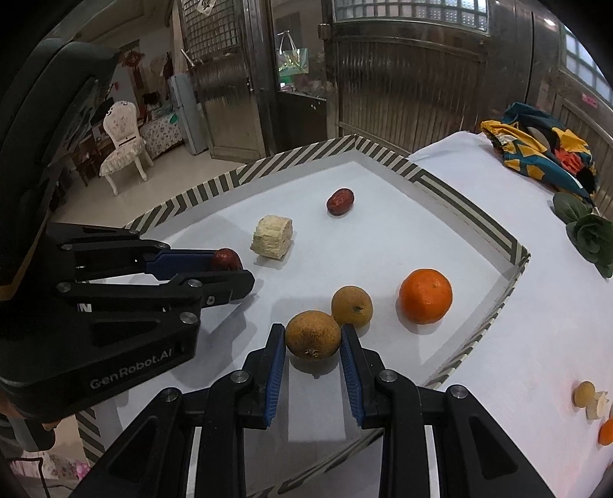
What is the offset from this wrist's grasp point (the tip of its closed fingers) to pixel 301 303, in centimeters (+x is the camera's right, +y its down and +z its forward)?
(-0.6, -1.6, 2.5)

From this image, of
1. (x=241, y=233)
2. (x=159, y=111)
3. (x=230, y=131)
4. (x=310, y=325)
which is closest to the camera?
(x=310, y=325)

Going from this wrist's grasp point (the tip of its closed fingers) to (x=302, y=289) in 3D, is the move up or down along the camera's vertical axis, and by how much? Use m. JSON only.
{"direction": "up", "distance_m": 0.025}

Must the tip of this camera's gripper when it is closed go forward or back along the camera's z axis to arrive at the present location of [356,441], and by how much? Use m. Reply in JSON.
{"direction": "back", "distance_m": 0.032}

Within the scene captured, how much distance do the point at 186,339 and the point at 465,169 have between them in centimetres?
37.5

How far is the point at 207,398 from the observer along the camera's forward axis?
2.74 inches

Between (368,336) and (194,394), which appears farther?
(368,336)

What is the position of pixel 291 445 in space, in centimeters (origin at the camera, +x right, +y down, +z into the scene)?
(-0.9, 9.2, 10.0)

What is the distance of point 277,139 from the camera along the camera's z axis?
1.68 meters

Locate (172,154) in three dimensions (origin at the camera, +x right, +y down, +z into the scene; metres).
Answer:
(-1.729, -1.500, 2.386)

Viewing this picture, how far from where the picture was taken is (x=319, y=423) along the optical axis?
0.11m

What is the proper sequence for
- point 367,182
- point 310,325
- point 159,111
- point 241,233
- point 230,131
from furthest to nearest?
1. point 159,111
2. point 230,131
3. point 367,182
4. point 241,233
5. point 310,325

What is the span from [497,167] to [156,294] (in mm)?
474

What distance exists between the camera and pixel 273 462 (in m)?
0.10

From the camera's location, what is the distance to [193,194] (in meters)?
0.19

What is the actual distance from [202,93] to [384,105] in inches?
71.48

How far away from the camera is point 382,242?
182 millimetres

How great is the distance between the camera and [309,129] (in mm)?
1341

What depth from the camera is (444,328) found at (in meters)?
0.13

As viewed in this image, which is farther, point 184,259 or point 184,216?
point 184,216

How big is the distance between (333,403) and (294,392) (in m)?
0.02

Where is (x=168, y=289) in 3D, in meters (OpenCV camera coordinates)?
(-0.060, 0.007, 0.088)

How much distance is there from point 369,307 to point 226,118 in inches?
84.50

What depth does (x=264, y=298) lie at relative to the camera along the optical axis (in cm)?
15.7

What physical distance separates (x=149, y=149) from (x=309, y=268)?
3.28 metres

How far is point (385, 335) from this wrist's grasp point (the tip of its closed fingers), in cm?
4.7

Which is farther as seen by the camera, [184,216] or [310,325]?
[184,216]
